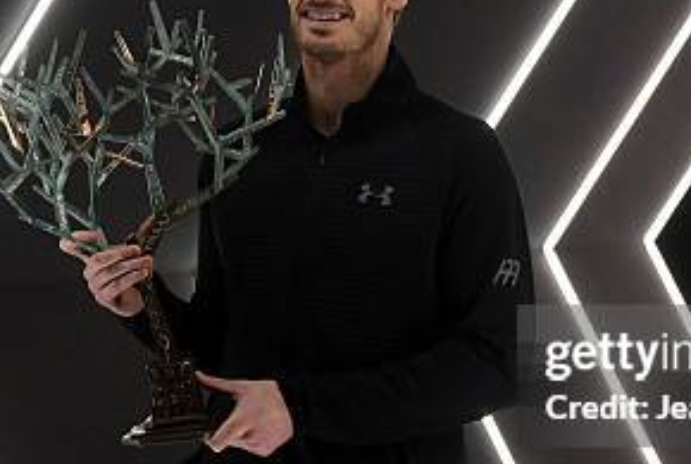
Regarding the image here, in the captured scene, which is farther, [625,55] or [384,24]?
[625,55]

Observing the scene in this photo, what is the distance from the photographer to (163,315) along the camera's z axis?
2.54 meters

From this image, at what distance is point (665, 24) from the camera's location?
662 cm

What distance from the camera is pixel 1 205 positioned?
12.3 ft

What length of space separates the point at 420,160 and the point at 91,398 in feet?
5.58

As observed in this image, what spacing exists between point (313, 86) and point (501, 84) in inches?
118

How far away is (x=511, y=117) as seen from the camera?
5670 millimetres

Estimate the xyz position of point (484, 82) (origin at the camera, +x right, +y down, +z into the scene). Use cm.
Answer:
(34, -37, 541)

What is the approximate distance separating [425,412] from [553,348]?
4299mm

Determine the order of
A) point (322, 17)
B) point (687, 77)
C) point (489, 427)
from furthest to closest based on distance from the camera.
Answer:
point (687, 77), point (489, 427), point (322, 17)

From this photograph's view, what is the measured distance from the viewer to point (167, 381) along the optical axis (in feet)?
8.21

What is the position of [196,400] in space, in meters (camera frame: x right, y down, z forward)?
(-0.17, 0.19, 2.50)

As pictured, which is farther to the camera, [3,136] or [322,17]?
[3,136]

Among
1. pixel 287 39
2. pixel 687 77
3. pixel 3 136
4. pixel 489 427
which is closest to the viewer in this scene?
pixel 3 136

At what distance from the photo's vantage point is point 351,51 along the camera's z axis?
2.51 meters

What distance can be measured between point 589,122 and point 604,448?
0.95 metres

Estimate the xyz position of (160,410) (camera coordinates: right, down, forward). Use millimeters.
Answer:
(-208, 201, 2491)

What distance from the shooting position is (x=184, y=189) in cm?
431

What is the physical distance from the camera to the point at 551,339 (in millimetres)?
6653

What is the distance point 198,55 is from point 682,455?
4571 millimetres

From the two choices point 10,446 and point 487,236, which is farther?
point 10,446

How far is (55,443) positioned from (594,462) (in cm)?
259

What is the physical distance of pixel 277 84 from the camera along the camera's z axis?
2.66m
